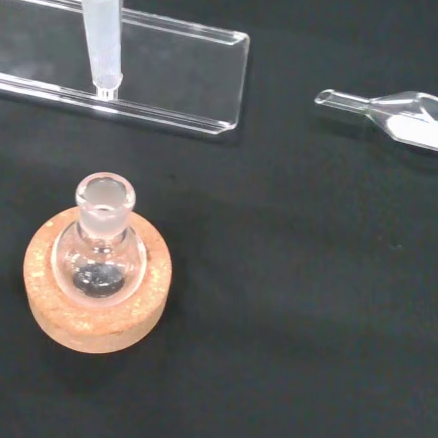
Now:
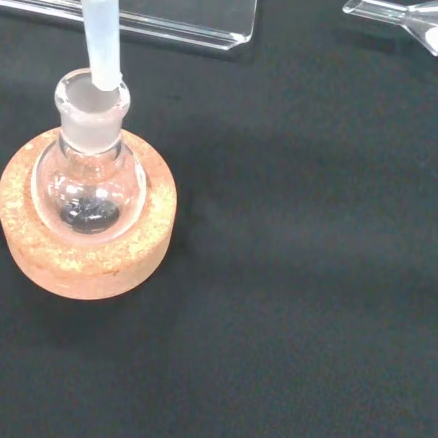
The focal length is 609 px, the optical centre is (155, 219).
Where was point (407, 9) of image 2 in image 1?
[370, 101]
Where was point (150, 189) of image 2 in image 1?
[149, 261]
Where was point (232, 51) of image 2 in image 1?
[220, 135]
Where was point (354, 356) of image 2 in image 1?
[319, 404]
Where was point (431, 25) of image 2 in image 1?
[390, 115]
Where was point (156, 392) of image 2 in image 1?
[152, 433]
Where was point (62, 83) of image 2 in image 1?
[81, 186]
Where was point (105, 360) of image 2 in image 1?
[110, 405]
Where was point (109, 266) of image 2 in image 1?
[115, 327]
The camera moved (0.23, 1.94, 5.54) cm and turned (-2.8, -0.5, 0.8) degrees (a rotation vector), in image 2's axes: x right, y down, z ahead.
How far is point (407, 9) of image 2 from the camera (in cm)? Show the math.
Same point in image 1: (370, 101)
Lens distortion: small
Without the rotation = (370, 101) rotated by (2.8, 0.5, -0.8) degrees = (376, 66)
Shift in y = 66 − 9 = 57 px
Pixels from centre = 66 − 219 = -153 px
Depth = (focal length × move down − pixels from centre × move ahead) ÷ shift = (609 × 1.94 − (-153) × 5.54) ÷ 57 = (1181.46 − (-847.62)) ÷ 57 = 2029.08 ÷ 57 = 35.6 cm
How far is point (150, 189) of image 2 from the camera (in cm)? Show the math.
Same point in image 1: (149, 261)
Lens distortion: small
Without the rotation = (149, 261) rotated by (2.8, 0.5, -0.8) degrees = (155, 231)
Shift in y = 231 − 189 = 42 px
Pixels from centre = 231 − 219 = 12 px
Depth = (focal length × move down − pixels from centre × move ahead) ÷ shift = (609 × 1.94 − 12 × 5.54) ÷ 42 = (1181.46 − 66.48) ÷ 42 = 1114.98 ÷ 42 = 26.5 cm
